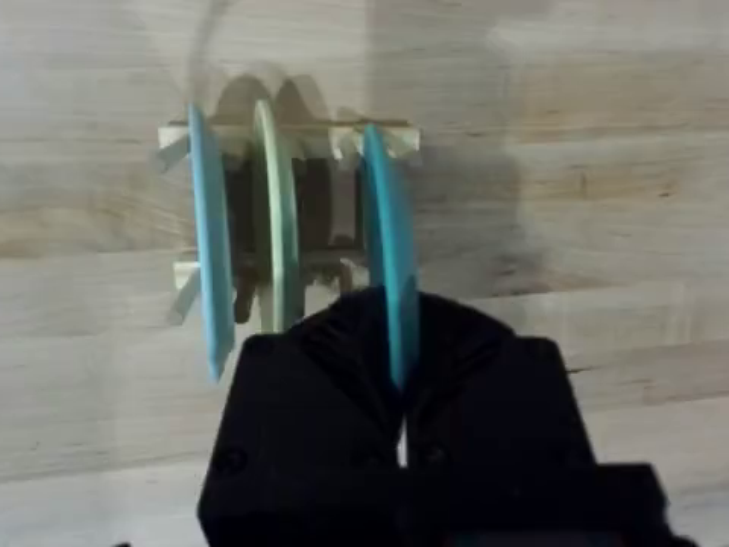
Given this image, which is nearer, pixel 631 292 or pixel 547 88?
pixel 547 88

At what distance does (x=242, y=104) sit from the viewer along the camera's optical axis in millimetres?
281

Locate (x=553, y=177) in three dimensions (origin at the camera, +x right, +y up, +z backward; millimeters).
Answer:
(108, 55, -310)

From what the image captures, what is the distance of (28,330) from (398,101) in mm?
233

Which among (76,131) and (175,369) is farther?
(175,369)

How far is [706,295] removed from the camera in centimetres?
34.8

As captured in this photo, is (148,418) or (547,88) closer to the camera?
(547,88)

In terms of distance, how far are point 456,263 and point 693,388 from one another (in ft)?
0.653

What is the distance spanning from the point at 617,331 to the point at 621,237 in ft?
0.209

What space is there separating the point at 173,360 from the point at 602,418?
11.00 inches

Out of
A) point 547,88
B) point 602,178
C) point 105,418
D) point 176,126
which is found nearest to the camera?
point 176,126

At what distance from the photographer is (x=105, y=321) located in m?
0.313

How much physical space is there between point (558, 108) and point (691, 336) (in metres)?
0.183

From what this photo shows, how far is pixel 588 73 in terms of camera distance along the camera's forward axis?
11.49 inches

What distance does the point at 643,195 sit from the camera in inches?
12.56

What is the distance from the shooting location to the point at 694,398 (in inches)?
14.76

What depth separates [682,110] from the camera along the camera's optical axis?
0.304 meters

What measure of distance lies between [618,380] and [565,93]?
193mm

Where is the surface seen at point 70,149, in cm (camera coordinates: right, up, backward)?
(-14.4, 6.1, -28.1)

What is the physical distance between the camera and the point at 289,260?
21.6 cm

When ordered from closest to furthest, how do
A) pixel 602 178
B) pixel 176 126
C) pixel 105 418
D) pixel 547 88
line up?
pixel 176 126, pixel 547 88, pixel 602 178, pixel 105 418

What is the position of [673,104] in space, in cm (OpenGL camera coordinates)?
(17.4, 9.6, -30.2)

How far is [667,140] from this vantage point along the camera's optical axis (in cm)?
30.9
